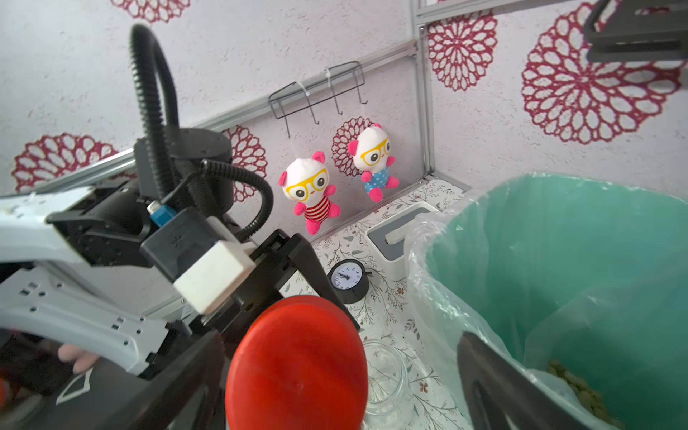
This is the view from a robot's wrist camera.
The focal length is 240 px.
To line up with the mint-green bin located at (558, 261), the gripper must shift right.
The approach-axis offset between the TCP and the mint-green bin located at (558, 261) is 0.18 metres.
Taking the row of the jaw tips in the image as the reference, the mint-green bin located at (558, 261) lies above it.
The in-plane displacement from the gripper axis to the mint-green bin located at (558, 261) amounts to 0.27 metres to the right and 0.10 metres down.
